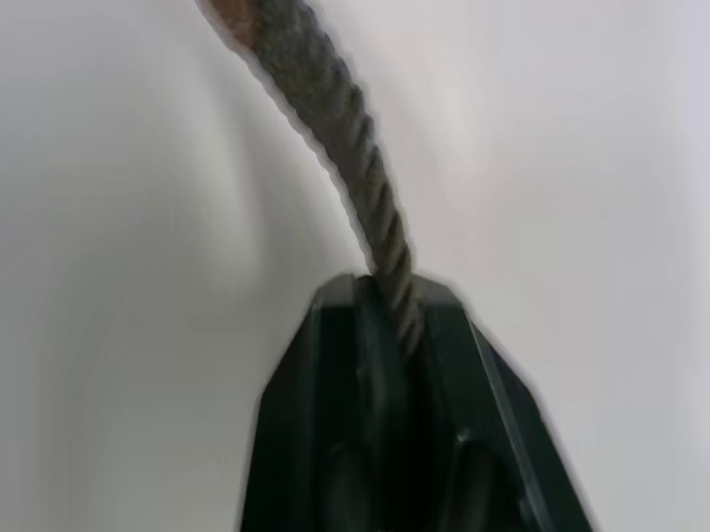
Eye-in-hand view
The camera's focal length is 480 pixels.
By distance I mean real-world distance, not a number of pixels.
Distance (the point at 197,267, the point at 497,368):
67 mm
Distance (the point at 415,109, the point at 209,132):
45 mm
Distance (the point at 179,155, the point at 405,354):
67 mm
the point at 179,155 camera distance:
102 mm
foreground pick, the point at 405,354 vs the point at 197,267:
the point at 405,354
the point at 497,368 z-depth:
64 mm
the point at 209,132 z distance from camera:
103 mm
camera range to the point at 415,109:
109 mm
